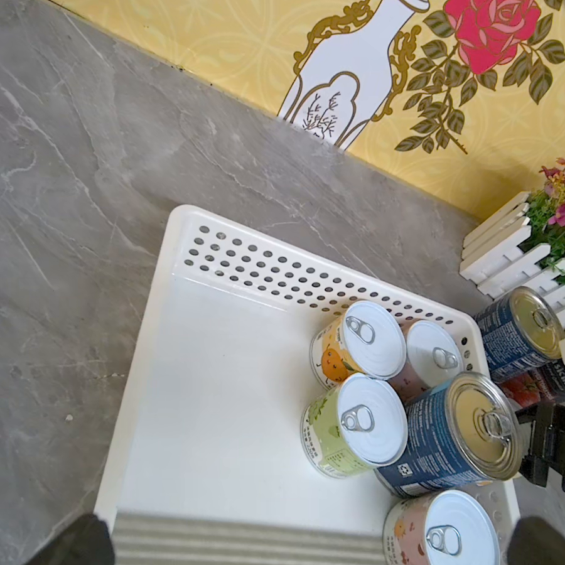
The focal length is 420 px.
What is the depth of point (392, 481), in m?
0.39
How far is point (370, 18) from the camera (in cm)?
52.0
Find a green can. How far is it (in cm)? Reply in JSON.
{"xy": [352, 426], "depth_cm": 35.0}
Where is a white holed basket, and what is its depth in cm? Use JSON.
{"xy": [239, 533], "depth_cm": 32.7}
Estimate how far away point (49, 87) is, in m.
0.43
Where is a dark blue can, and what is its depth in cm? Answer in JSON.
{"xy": [520, 324], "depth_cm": 45.9}
